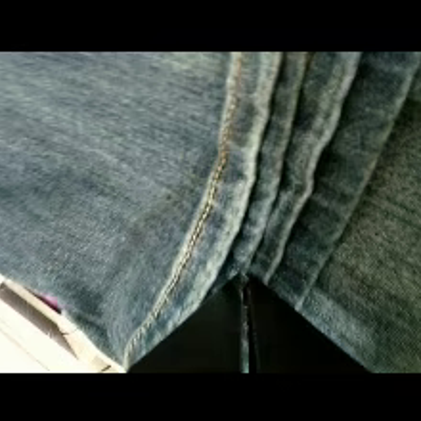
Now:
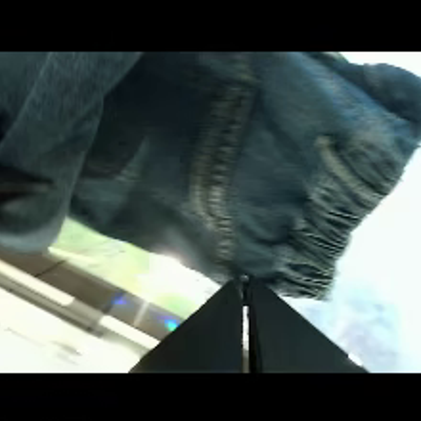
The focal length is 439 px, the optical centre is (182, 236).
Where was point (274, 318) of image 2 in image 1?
on the gripper
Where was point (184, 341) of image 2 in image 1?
on the gripper
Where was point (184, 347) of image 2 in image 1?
on the gripper
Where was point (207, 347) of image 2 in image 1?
on the gripper
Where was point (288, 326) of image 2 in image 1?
on the gripper
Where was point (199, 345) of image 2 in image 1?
on the gripper
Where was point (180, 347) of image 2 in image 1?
on the gripper
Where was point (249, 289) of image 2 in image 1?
on the gripper
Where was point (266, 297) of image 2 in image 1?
on the gripper
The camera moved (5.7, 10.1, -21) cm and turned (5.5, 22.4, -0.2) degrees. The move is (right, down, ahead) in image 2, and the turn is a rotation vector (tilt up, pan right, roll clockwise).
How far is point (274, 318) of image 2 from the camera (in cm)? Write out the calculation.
Match in image 1: it moves with the camera, so can't triangulate
Depth: about 12.4 cm
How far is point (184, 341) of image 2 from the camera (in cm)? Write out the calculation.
Match in image 1: it moves with the camera, so can't triangulate
Depth: about 11.1 cm
